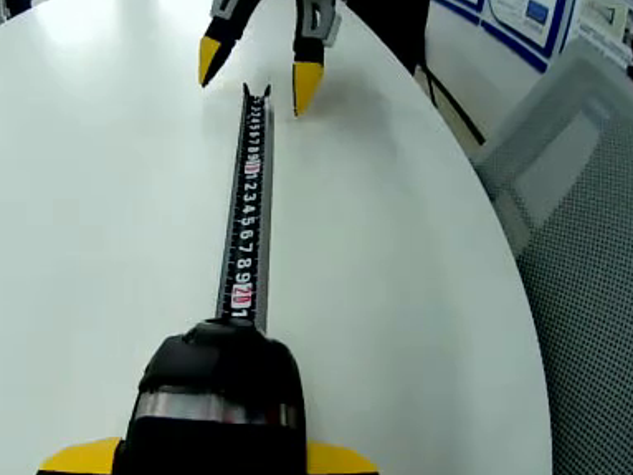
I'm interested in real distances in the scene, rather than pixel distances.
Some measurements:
The vector from the point at (70, 364) to the point at (50, 252) has a length of 3.1 inches.
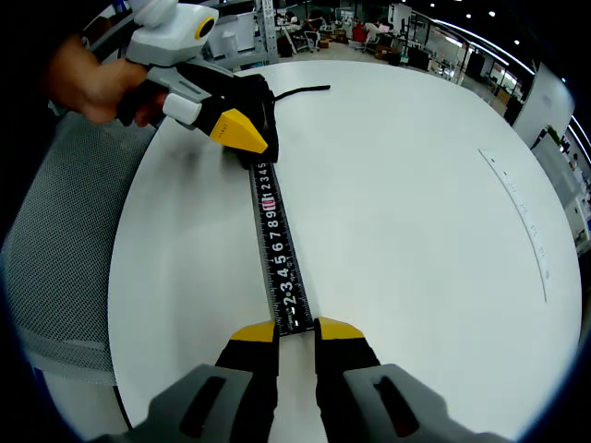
The vector from the case @ (247, 97) to the blade @ (275, 242) has a length of 5.1 inches.
